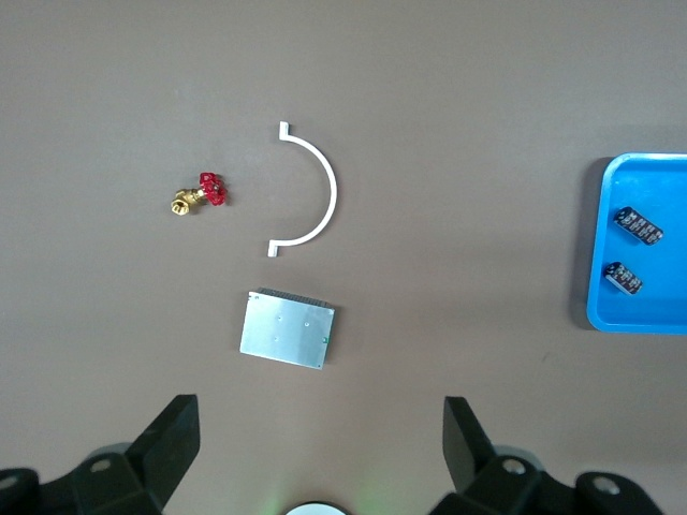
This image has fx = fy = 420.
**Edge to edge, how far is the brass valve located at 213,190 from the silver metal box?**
~13.7 cm.

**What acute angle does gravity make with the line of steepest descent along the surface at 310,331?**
~89°.

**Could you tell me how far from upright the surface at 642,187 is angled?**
~89°.

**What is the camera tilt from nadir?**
~9°.

